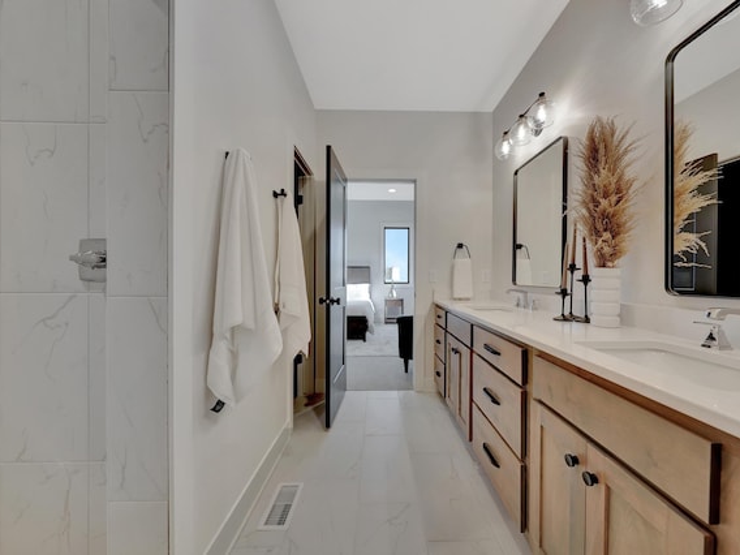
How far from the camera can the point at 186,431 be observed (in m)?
1.08

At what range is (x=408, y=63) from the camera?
2.56 metres

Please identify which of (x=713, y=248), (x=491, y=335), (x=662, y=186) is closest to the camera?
(x=713, y=248)

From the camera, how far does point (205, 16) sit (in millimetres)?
1243

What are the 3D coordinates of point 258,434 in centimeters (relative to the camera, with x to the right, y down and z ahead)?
(-57, 81, 183)

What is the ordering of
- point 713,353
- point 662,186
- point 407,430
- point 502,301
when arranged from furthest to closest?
point 502,301 > point 407,430 > point 662,186 > point 713,353

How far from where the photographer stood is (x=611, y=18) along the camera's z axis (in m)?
1.59

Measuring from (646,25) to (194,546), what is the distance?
235 centimetres

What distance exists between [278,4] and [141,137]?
5.42 feet

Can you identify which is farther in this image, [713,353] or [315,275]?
[315,275]

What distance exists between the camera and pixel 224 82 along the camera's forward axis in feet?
4.66

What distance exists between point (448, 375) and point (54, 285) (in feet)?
7.59

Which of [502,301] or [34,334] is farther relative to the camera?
[502,301]

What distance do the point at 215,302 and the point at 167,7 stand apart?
886 mm

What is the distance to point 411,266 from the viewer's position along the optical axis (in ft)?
26.1

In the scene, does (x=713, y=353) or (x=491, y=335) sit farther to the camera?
(x=491, y=335)

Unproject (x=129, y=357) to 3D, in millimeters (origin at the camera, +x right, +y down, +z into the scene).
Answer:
(-649, 218, 979)

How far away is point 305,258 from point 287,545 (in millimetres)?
2145

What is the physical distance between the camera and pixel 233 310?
127 centimetres

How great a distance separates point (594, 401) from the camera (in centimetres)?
87

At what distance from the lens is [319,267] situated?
3211 millimetres

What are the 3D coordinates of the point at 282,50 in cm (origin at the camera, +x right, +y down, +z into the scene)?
(-55, -143, 222)

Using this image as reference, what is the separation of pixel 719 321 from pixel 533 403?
0.60 metres
